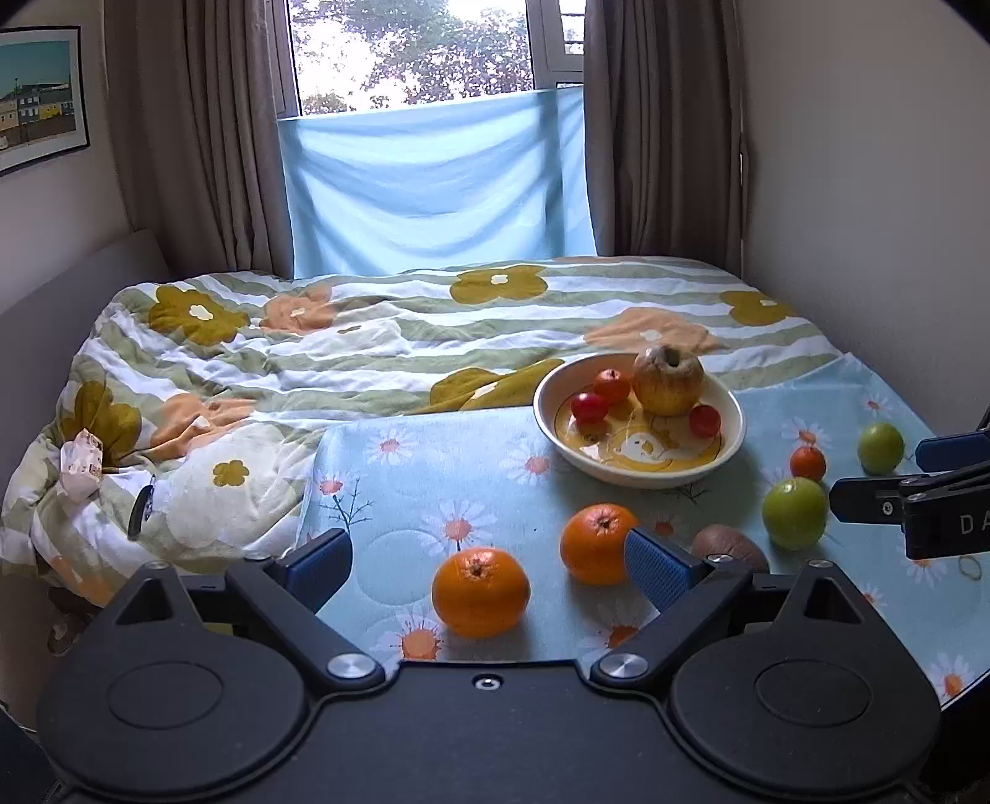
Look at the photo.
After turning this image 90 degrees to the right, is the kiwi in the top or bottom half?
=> bottom
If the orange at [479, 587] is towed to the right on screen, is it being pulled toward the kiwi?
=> yes
